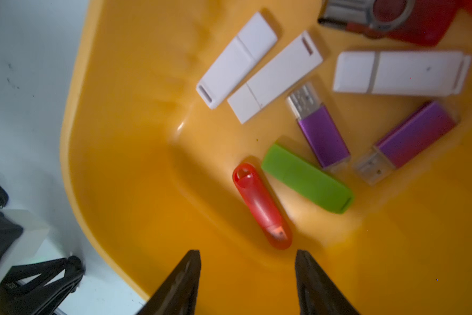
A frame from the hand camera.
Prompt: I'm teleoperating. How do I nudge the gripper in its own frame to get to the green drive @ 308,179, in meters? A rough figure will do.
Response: You'd move 0.04 meters to the right, 0.03 meters up and 0.03 meters forward.

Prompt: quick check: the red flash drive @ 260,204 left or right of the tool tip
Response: Going by the photo, right.

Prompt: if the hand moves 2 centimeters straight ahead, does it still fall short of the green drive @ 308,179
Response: yep

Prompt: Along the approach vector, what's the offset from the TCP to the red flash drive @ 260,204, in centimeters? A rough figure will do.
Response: About 4 centimeters, forward only.

